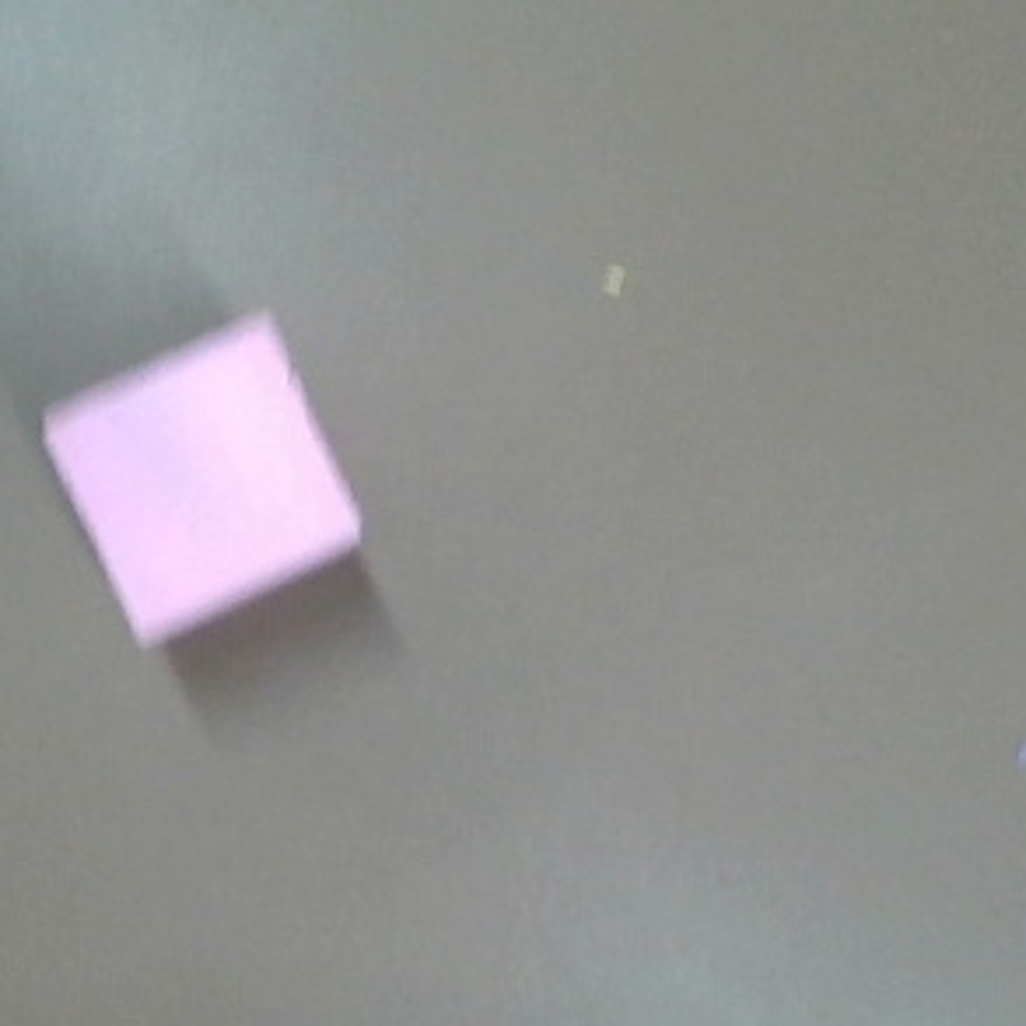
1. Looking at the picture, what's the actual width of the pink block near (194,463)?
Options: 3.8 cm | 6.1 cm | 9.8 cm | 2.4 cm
6.1 cm
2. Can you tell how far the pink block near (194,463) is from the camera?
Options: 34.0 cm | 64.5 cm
34.0 cm
